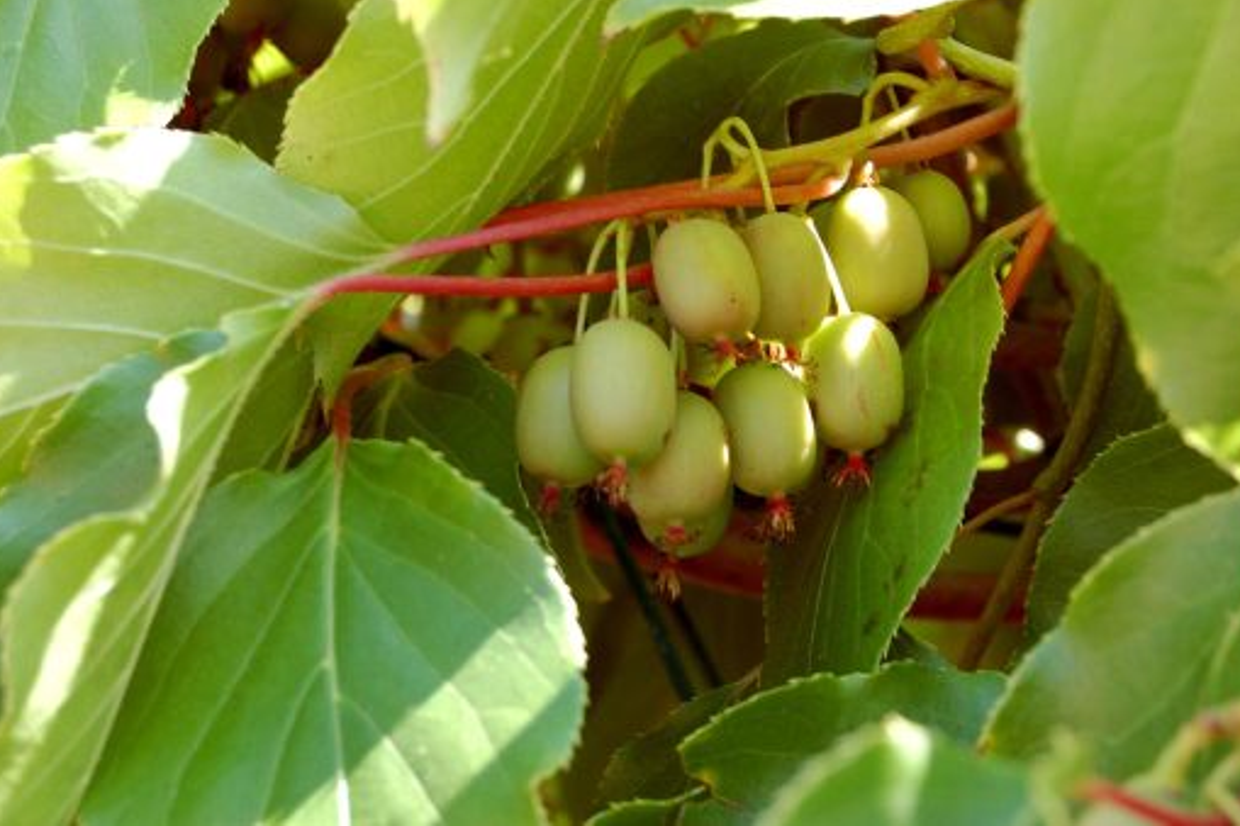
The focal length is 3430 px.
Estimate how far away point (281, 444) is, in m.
0.611
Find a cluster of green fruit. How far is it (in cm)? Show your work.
Pixel: (756, 352)
Edges: (551, 488), (965, 210)
Apparent size = √((965 - 551)² + (488 - 210)²) = 499 px
Actual size ≈ 8.6 cm
Depth = focal length × actual size / apparent size = 3430 × 8.6 / 499 = 59.1 cm
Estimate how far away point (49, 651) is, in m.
0.512
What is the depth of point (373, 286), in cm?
58.9
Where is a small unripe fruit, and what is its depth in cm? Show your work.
Pixel: (683, 471)
Edges: (656, 529), (712, 405)
Apparent size = √((712 - 656)² + (529 - 405)²) = 136 px
Actual size ≈ 2.4 cm
Depth = focal length × actual size / apparent size = 3430 × 2.4 / 136 = 60.5 cm
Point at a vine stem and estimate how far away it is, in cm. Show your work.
Pixel: (1051, 486)
Edges: (973, 666), (1114, 305)
Apparent size = √((1114 - 973)² + (666 - 305)²) = 388 px
Actual size ≈ 7.5 cm
Depth = focal length × actual size / apparent size = 3430 × 7.5 / 388 = 66.3 cm
